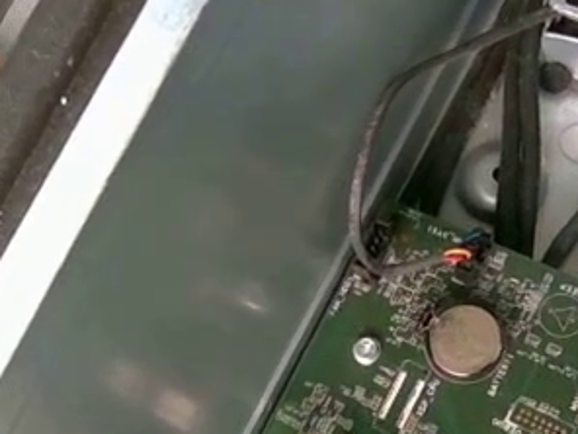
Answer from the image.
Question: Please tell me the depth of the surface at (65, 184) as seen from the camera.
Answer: 7.8cm

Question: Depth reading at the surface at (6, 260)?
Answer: 7.7cm

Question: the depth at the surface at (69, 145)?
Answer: 7.9cm

